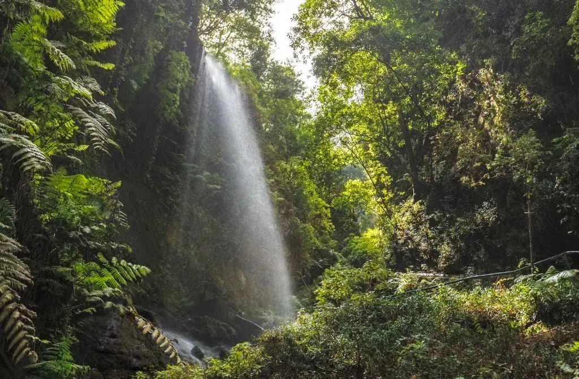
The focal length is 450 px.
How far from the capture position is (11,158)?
4117mm

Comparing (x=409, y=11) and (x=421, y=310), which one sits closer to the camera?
(x=421, y=310)

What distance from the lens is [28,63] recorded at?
4559 millimetres

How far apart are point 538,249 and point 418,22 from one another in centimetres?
836

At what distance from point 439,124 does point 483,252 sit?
5.70 metres

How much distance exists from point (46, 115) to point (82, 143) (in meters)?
2.48

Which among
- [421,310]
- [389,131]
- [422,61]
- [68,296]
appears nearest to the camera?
[68,296]

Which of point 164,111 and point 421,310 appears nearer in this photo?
point 421,310

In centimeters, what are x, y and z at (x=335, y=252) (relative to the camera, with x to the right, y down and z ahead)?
(233, 315, 2258)

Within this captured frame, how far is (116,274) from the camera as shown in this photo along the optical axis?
4.91 metres

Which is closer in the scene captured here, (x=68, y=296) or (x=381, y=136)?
(x=68, y=296)

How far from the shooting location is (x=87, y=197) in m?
5.97

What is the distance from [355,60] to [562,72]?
7.32 meters

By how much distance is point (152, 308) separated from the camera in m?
10.2

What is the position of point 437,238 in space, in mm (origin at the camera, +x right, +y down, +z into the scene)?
(5108, 1709, 15453)

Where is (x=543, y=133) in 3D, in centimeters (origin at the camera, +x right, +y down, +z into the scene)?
(697, -155, 1229)

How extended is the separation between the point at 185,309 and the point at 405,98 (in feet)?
35.9

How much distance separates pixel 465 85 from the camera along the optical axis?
1555 cm

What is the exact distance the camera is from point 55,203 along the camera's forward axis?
475 centimetres

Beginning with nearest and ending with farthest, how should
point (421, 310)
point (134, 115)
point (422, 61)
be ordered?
point (421, 310) → point (134, 115) → point (422, 61)

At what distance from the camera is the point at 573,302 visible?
22.4 feet

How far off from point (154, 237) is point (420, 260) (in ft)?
31.5

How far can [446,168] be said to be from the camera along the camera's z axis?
1600 cm
